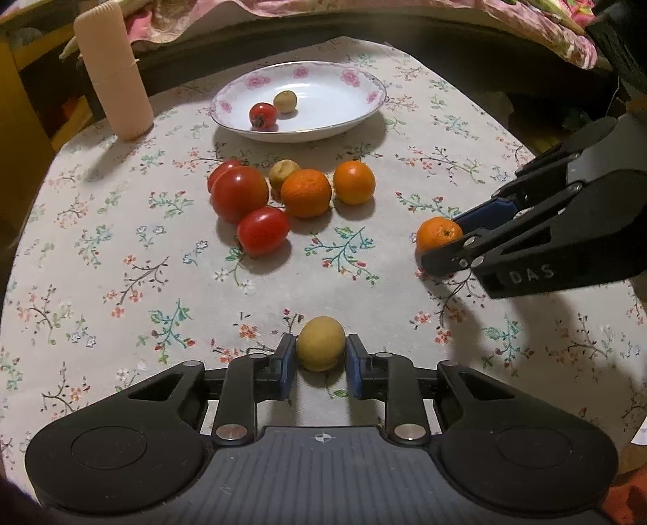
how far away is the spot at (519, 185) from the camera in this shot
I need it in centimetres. The spot at (519, 185) sits about 14.4 cm away.
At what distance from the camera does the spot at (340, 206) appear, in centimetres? 22.0 cm or so.
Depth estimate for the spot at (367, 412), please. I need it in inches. 5.7 in.
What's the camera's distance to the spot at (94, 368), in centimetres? Looks like 15.2 cm.
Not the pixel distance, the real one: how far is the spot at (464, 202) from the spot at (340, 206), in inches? 4.0 in
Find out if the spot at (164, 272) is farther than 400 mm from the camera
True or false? False
